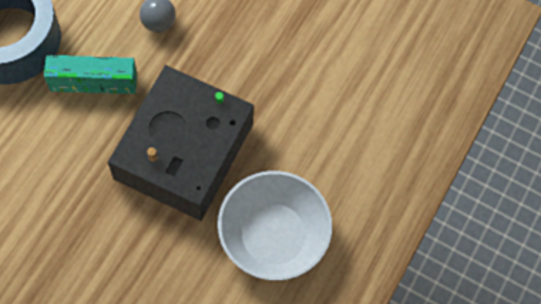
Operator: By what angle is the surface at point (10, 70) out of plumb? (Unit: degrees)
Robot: Approximately 0 deg.
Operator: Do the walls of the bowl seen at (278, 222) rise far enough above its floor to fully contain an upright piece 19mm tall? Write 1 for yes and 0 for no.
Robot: 1
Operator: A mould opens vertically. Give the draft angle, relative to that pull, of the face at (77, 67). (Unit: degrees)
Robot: Approximately 90 deg.
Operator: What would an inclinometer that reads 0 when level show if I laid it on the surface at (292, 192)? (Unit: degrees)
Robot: Approximately 55 deg.
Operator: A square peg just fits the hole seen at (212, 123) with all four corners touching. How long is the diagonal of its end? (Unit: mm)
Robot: Approximately 14mm.
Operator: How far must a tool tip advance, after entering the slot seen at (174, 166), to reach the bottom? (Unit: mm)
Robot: Approximately 7mm.
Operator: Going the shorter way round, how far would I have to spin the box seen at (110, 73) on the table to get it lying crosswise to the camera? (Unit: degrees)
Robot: Approximately 1 deg.
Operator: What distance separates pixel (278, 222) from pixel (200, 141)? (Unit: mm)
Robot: Approximately 114mm.
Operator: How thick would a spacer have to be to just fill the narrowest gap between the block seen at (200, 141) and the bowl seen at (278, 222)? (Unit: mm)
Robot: Approximately 16mm.
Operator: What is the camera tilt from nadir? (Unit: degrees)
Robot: Approximately 22 deg.
